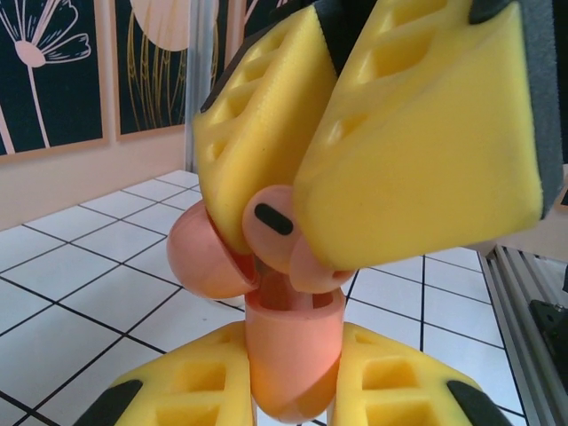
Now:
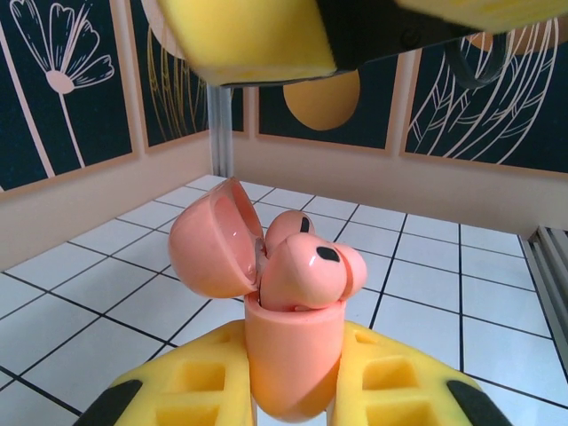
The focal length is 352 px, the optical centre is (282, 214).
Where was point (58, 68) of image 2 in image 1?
[29, 39]
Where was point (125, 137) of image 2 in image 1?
[96, 121]
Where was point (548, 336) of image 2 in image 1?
[501, 346]
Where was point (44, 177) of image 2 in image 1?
[3, 152]
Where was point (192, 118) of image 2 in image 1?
[168, 111]
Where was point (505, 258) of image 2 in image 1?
[465, 272]
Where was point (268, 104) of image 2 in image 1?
hidden
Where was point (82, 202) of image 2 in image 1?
[43, 184]
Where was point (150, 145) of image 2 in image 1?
[122, 132]
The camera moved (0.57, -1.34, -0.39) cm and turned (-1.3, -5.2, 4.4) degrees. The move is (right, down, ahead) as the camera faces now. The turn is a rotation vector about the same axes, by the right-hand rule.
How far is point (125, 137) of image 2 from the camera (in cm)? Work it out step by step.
Same point in image 1: (96, 121)
Lens distortion: small
Without the rotation = (96, 121) rotated by (1.3, 5.2, -4.4) degrees = (128, 129)
Disparity in y = 129 − 137 = -8 px, too small to triangulate
Depth ≈ 65.0 cm
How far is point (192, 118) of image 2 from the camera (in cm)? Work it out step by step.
Same point in image 1: (168, 111)
Lens distortion: small
Without the rotation = (168, 111) rotated by (1.3, 5.2, -4.4) degrees = (194, 113)
Disparity in y = 113 − 118 = -5 px, too small to triangulate
Depth ≈ 81.6 cm
